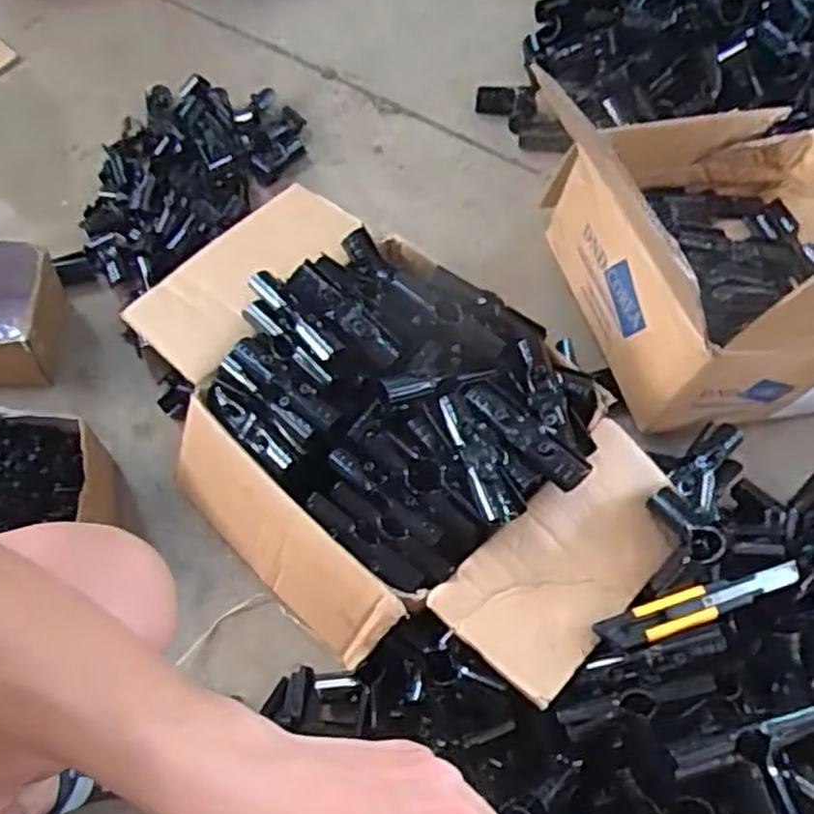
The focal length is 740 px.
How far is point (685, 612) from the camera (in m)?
0.66
